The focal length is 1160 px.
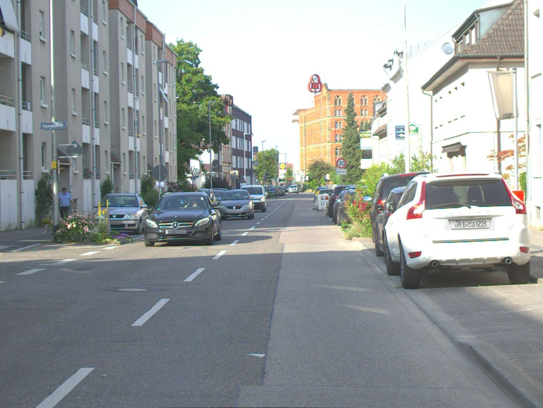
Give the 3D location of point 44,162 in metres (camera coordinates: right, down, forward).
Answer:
(-9.27, -1.67, 47.28)

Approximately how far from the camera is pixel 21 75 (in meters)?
44.3

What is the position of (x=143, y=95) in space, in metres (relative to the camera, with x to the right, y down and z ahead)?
(-8.33, -7.01, 75.65)

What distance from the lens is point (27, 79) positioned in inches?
1756

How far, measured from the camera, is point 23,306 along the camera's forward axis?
14695 millimetres

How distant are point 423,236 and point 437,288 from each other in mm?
1257

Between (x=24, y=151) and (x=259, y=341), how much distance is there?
34519mm

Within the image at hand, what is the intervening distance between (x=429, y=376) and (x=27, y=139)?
36848mm

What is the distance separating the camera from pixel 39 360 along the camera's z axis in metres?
10.1

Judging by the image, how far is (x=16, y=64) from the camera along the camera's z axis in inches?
1746

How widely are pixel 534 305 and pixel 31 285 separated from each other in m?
8.08

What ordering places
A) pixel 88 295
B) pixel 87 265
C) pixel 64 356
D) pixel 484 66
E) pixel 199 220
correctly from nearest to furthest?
pixel 64 356, pixel 88 295, pixel 87 265, pixel 199 220, pixel 484 66

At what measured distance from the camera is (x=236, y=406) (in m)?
7.99

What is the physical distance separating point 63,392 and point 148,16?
71.7 m

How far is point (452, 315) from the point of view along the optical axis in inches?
541

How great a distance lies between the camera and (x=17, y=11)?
1676 inches

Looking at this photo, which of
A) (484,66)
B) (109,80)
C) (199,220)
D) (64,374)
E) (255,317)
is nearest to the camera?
(64,374)

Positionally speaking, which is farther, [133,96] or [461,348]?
[133,96]

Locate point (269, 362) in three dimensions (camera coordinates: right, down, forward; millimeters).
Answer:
(-14, 1358, 10077)

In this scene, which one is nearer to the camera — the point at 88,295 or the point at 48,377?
the point at 48,377

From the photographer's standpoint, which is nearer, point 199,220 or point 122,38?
point 199,220

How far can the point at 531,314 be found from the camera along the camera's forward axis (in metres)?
13.1

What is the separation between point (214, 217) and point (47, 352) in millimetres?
20156
